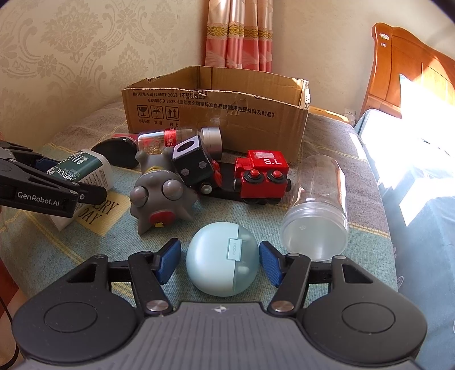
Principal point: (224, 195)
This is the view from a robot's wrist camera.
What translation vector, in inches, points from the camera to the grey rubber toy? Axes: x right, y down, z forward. (-1.8, 0.1, 6.4)
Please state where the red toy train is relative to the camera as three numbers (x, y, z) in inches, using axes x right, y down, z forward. (1.4, -0.6, 7.1)
